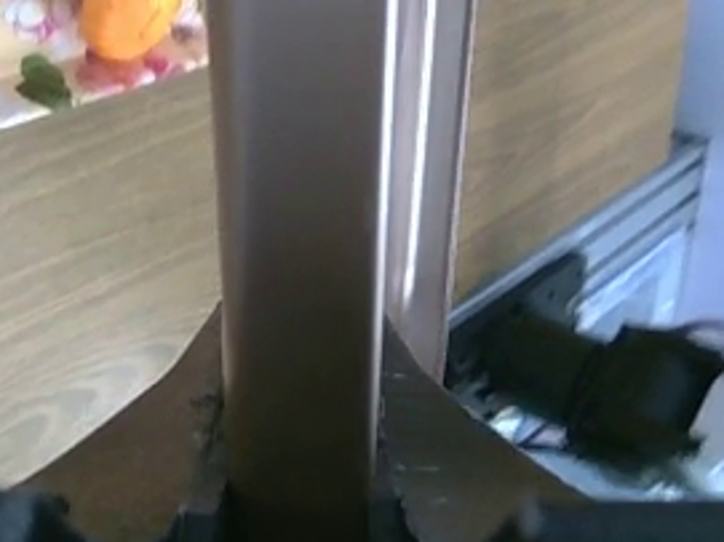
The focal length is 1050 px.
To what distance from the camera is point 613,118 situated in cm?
71.6

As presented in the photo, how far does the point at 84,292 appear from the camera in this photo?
38.7 centimetres

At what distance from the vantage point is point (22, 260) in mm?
360

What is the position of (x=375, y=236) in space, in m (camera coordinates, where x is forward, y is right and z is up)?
(0.072, 0.001, 0.002)

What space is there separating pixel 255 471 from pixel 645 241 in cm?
78.3

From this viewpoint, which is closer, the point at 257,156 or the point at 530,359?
the point at 257,156

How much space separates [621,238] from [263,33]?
2.460ft

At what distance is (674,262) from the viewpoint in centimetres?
89.3

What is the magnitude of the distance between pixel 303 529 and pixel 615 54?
652mm

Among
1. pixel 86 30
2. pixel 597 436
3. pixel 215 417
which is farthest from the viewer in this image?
pixel 597 436

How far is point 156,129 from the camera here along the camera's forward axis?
389mm

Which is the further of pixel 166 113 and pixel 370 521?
pixel 166 113

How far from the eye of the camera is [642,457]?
1.885 feet

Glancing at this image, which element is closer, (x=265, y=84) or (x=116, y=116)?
(x=265, y=84)

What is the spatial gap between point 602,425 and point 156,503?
21.09 inches

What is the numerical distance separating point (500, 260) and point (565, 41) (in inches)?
5.45

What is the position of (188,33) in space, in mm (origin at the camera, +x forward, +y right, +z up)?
(380, -65, 88)

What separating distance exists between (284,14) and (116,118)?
1.058ft

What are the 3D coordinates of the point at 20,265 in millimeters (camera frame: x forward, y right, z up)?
(360, -120, 2)

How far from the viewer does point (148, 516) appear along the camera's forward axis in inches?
2.91

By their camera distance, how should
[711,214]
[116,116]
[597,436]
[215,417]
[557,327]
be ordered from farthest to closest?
[711,214]
[557,327]
[597,436]
[116,116]
[215,417]

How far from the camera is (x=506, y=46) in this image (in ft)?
1.885

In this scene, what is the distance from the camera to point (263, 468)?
0.079 metres
